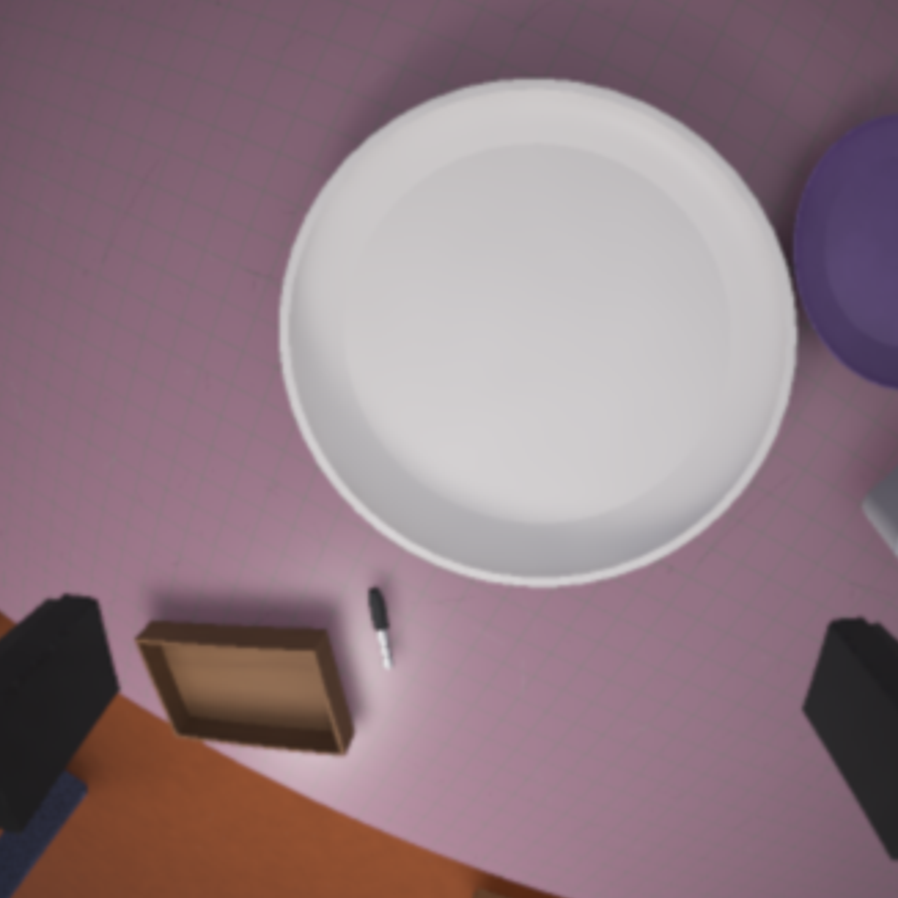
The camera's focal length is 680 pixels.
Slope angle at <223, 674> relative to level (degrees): 0 degrees
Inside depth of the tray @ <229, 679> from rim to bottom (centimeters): 2.2 cm
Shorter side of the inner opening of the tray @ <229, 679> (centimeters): 8.4 cm
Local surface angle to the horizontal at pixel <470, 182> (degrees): 0 degrees
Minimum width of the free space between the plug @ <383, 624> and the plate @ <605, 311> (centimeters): 4.8 cm
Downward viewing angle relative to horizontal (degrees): 67 degrees
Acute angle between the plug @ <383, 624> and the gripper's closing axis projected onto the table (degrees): 82 degrees
